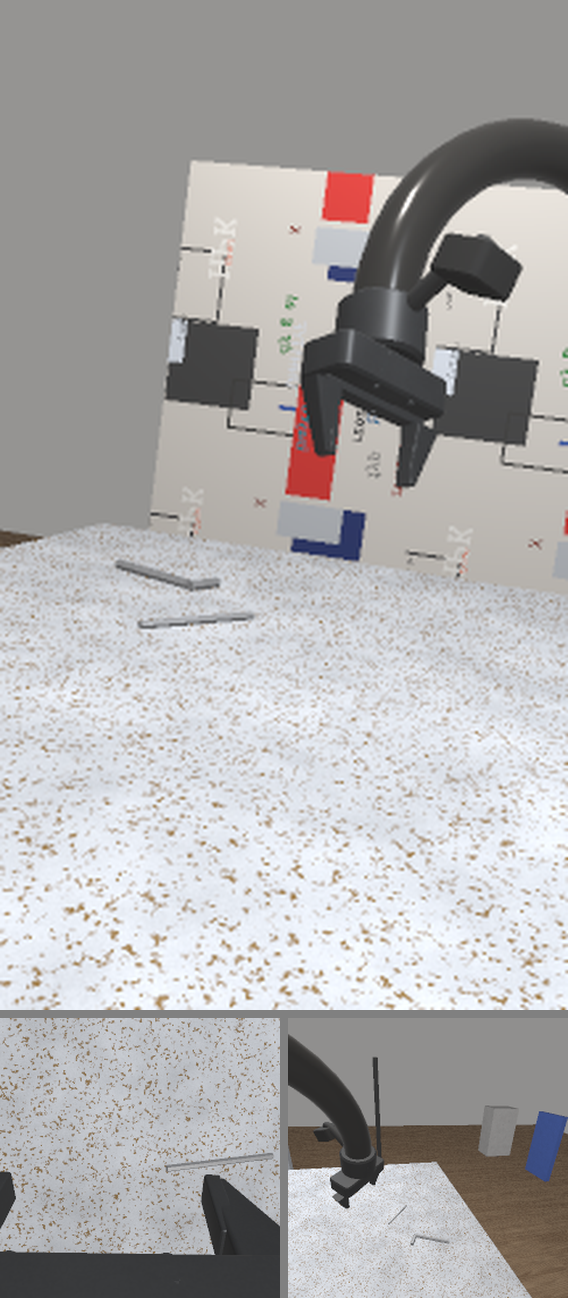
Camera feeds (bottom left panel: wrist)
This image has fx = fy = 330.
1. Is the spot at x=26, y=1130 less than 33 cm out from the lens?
yes
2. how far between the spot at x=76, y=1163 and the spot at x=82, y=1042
8.0 cm
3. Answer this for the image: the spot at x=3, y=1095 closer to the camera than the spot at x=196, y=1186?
yes
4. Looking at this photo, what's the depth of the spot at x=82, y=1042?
20.4 cm
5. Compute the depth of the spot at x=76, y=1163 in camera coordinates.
22.6 cm
